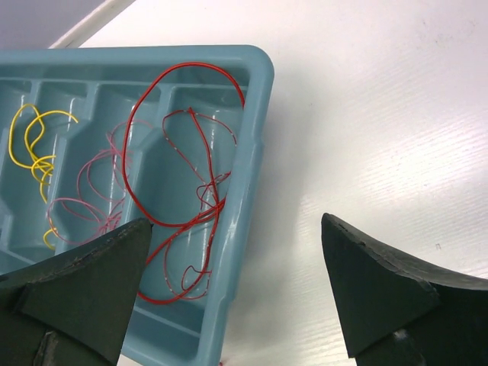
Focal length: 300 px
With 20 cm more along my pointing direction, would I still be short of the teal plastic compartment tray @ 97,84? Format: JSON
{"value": true}
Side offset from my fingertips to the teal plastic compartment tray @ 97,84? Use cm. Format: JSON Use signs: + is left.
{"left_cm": 19.1}
